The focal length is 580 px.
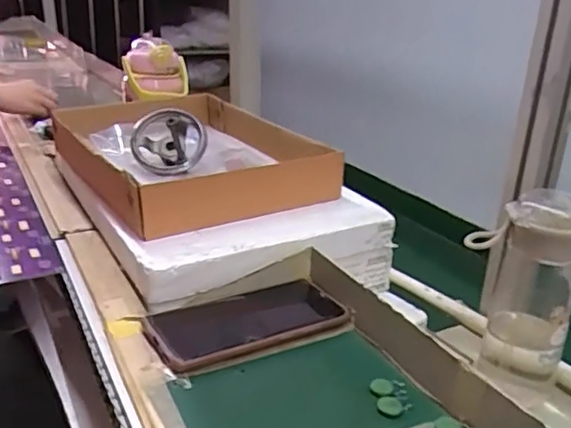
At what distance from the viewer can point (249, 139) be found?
0.948 metres

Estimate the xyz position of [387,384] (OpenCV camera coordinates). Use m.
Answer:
(0.076, 0.127, 0.437)

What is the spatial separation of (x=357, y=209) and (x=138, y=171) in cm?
30.8

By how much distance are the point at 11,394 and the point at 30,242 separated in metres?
0.553

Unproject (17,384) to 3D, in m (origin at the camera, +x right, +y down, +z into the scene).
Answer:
(-0.501, 0.318, 1.092)

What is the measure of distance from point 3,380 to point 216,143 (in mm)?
630

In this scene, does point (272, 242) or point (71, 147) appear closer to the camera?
point (272, 242)

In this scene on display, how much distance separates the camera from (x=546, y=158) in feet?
2.075

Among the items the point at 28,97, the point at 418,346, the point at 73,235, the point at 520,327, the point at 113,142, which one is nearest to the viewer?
the point at 418,346

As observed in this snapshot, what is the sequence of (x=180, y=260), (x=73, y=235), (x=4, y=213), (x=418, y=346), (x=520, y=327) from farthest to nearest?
(x=4, y=213), (x=73, y=235), (x=520, y=327), (x=180, y=260), (x=418, y=346)

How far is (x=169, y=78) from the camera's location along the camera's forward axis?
40.82 inches

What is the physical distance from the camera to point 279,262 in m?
0.560

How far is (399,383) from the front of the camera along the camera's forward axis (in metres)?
0.441

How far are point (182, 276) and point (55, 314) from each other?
255mm

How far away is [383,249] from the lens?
65.7 cm

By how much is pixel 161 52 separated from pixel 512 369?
0.734 metres

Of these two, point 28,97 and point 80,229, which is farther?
point 28,97

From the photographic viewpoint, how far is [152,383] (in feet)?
1.397

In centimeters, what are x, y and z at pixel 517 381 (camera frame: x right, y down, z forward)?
(24.4, 17.6, 61.4)

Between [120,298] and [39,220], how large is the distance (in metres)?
0.281

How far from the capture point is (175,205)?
0.574 metres

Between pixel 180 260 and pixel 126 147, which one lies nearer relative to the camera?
pixel 180 260

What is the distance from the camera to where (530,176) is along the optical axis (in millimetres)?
644
